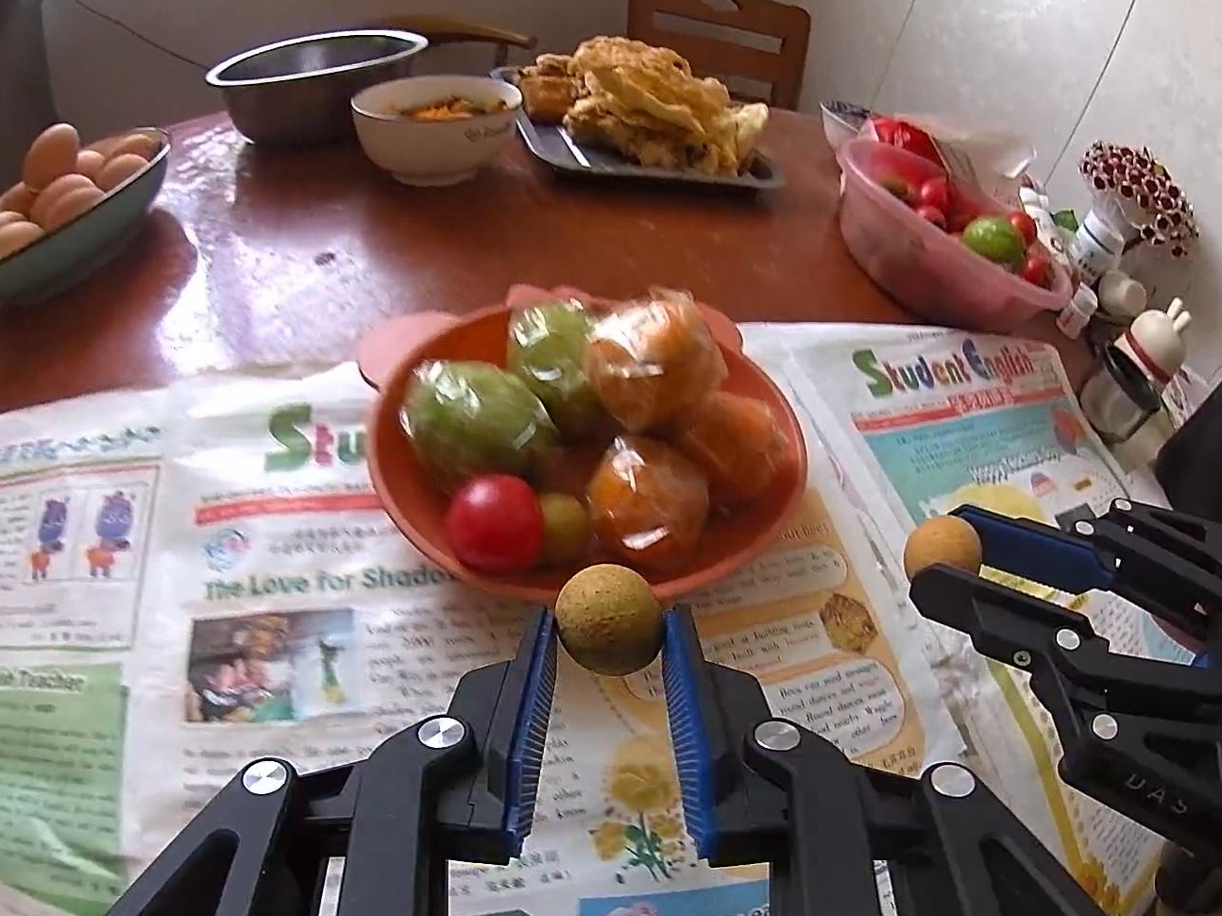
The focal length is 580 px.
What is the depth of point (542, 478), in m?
0.181
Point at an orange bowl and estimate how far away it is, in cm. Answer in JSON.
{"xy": [735, 537], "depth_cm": 18.8}
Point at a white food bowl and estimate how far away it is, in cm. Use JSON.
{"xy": [419, 154], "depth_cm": 29.4}
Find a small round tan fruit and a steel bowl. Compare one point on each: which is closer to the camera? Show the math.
Small round tan fruit: pixel (608, 615), depth ~ 11.2 cm
Steel bowl: pixel (283, 90), depth ~ 28.5 cm
Compare the depths: 11.2 < 28.5
Answer: small round tan fruit
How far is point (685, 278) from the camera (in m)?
0.310
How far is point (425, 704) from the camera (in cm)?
15.4
